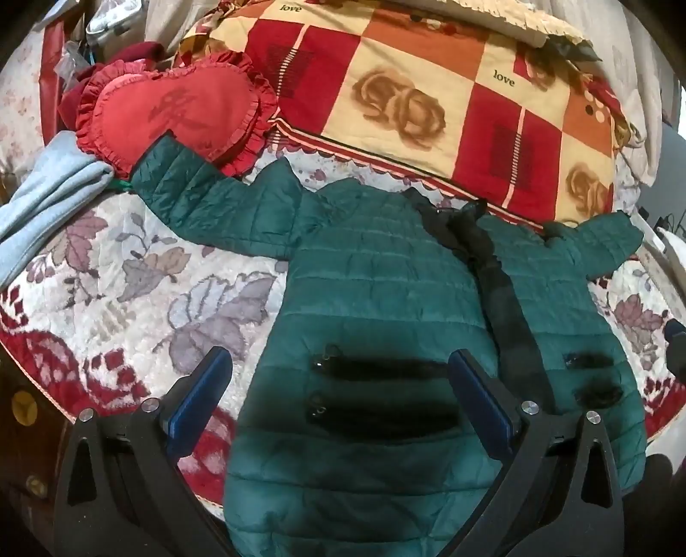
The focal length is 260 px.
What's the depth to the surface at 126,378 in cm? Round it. In camera coordinates, the surface at 126,378 has a depth of 20 cm.
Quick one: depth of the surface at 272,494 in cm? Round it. The surface at 272,494 lies at roughly 13 cm from the camera.
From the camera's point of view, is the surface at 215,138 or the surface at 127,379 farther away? Given the surface at 127,379 and the surface at 215,138, the farther one from the lens is the surface at 215,138.
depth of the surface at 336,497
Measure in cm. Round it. The camera sees the surface at 336,497 at a depth of 13 cm.
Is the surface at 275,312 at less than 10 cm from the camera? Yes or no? no
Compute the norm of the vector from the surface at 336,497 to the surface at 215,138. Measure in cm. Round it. Measured point to point, the surface at 336,497 and the surface at 215,138 are 56 cm apart.
